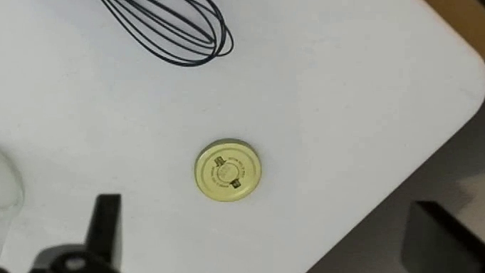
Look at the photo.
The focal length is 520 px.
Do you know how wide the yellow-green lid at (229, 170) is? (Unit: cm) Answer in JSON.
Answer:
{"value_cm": 6.5}
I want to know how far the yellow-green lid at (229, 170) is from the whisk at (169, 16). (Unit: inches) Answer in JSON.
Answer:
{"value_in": 6.4}
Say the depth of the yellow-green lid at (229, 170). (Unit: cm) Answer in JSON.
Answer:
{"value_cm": 52.0}
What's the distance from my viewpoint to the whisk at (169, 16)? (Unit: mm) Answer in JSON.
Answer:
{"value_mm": 462}
